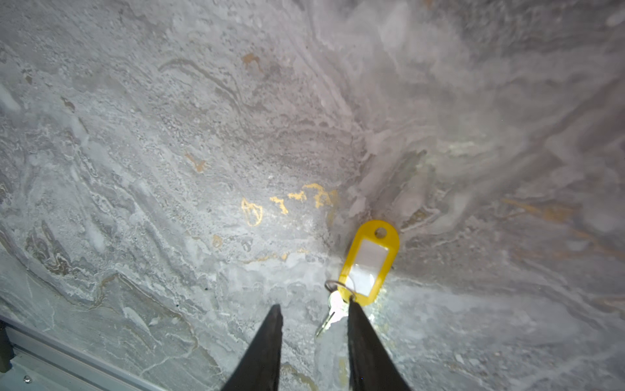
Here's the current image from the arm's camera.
Relative to the point where the closed fingertips meet, find the position of the small key along the camera axes x right, y down, z forward. Give the answer in inches.
0.6, 0.6, 1.4
Using camera axes x right, y down, z forward, what displacement in inches would take the gripper's fingertips to the yellow tag?
1.3, -0.9, 0.8
